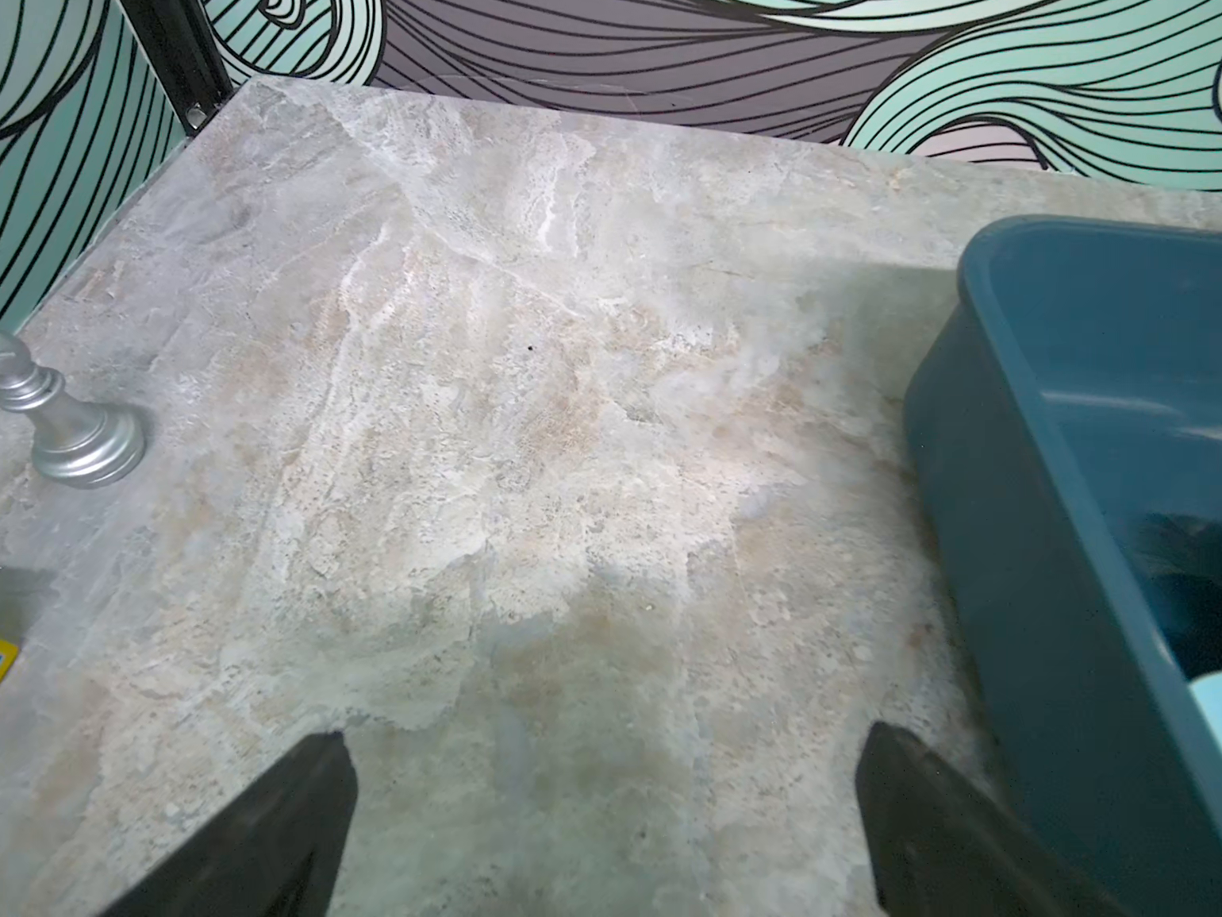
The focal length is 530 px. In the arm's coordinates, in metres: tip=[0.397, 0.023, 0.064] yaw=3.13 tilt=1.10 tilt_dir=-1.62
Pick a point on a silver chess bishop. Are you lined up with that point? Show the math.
Silver chess bishop: at (48, 410)
Where the gripper would land, going straight down: (591, 786)
Offset right in the picture ~ -0.167 m
Offset up in the picture ~ 0.089 m
Picture right, in the arm's axes = (cos(yaw), sin(yaw)) = (cos(3.13), sin(3.13)) = (-1.000, 0.012)
Picture up, in the arm's axes = (-sin(yaw), cos(yaw)) = (-0.012, -1.000)
Move = offset right * picture right + offset up * picture up = -0.167 * (-1.000, 0.012) + 0.089 * (-0.012, -1.000) = (0.166, -0.091) m
Target = tip + move = (0.397, 0.023) + (0.166, -0.091) = (0.563, -0.068) m
Distance to move = sqrt(0.166**2 + (-0.091)**2) = 0.189 m
Lined up (within 0.02 m)? 0.189 >= 0.02, so no
